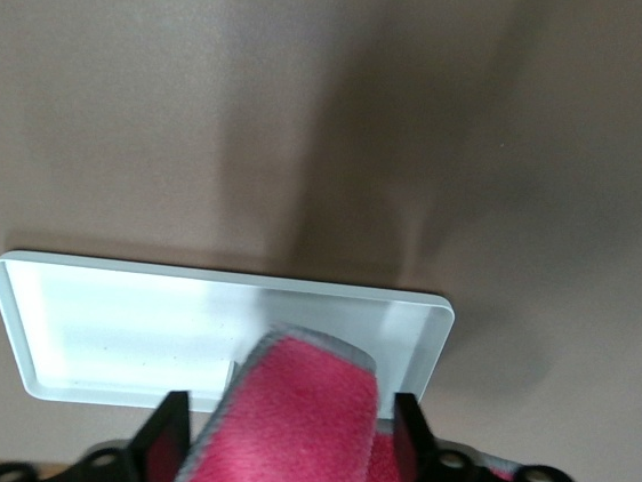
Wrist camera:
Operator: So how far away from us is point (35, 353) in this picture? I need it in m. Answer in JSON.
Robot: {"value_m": 0.256}
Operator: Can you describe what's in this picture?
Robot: A black gripper is at the bottom of the view near a fuzzy pink cloth with grey edging, with a shallow white tray behind it on a plain brownish-grey surface.
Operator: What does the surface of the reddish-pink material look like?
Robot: Fuzzy, like towelling
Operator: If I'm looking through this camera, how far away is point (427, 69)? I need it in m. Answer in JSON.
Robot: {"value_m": 0.177}
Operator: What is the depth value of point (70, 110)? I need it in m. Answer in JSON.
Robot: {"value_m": 0.183}
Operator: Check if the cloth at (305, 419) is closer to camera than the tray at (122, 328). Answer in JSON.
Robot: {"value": true}
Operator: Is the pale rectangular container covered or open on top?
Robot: It is open on top, with no lid.
